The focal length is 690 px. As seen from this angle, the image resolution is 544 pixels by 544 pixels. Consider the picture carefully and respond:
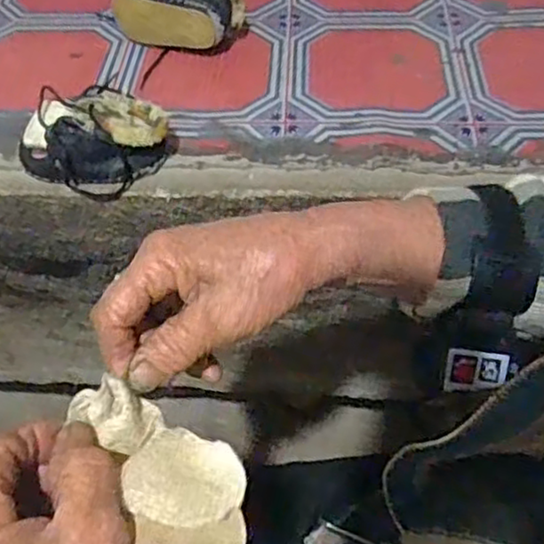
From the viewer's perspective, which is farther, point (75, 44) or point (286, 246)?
point (75, 44)

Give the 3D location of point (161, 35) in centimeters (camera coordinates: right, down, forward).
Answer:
(-11.0, -23.5, 66.1)

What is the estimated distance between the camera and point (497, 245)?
0.356 m

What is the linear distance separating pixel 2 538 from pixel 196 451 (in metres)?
0.092

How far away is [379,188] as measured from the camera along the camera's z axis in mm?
559

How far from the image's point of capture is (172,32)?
25.68 inches

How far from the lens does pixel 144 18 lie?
25.78 inches

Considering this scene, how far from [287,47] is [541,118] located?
252 mm

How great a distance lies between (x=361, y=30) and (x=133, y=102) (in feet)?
0.897

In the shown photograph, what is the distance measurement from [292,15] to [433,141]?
0.772 feet

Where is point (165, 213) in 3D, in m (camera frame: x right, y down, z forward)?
(-0.091, -0.050, 0.584)

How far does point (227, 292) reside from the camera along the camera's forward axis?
0.318 m

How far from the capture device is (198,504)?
0.986ft

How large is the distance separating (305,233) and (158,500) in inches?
5.35

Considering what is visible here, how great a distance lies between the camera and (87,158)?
550mm

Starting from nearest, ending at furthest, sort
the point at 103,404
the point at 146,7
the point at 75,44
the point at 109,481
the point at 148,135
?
the point at 109,481, the point at 103,404, the point at 148,135, the point at 146,7, the point at 75,44

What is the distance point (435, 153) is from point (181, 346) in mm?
333

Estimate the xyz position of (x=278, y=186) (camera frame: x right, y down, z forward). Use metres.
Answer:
(0.006, -0.071, 0.562)

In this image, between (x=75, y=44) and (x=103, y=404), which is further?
(x=75, y=44)

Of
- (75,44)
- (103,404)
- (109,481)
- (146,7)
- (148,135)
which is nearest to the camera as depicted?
(109,481)

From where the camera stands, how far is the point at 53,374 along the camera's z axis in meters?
0.879

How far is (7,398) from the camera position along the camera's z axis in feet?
3.654

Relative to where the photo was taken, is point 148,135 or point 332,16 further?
point 332,16
